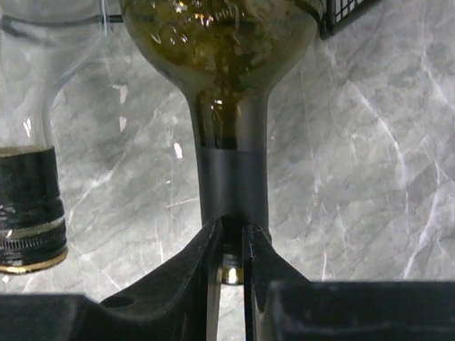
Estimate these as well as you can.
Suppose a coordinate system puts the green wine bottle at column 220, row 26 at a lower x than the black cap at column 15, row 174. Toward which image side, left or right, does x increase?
left
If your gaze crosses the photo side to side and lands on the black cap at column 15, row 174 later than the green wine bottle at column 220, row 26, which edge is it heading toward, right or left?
left
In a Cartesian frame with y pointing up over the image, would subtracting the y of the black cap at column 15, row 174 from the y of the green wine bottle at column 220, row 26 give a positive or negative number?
positive
